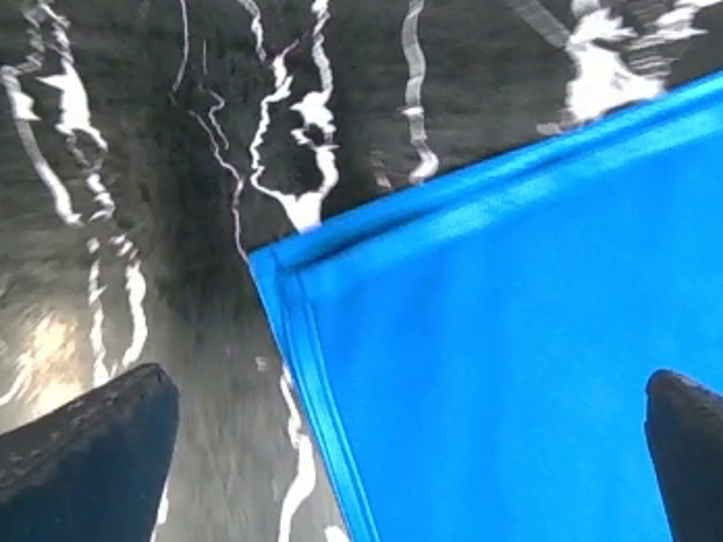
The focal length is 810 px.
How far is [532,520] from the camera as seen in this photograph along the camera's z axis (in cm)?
25.8

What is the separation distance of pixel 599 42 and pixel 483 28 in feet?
0.124

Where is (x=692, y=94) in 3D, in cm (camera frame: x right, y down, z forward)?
(10.6, -5.7, 25.2)

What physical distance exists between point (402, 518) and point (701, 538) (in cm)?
14.2

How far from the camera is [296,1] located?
0.233 m

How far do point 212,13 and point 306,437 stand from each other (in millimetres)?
126

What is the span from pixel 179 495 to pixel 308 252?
0.081 meters

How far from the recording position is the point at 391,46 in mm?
238

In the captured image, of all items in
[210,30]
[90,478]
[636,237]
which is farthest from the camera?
[636,237]

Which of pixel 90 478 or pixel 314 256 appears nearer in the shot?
pixel 90 478

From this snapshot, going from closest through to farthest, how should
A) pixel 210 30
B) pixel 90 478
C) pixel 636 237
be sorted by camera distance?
1. pixel 90 478
2. pixel 210 30
3. pixel 636 237

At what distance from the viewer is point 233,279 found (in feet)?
0.782

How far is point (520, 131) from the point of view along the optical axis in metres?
0.247

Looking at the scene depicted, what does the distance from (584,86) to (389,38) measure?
6.3 centimetres

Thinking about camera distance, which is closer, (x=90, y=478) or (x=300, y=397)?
(x=90, y=478)

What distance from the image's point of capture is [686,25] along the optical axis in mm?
251

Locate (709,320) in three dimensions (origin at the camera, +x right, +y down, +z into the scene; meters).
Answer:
(0.116, 0.017, 0.260)

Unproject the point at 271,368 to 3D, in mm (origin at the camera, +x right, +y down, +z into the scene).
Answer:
(-26, 29, 243)

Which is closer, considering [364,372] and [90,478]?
[90,478]

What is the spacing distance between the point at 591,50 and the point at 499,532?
0.155m

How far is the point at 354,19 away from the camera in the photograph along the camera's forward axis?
0.236m

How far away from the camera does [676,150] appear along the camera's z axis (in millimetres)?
252

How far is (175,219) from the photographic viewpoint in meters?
0.234
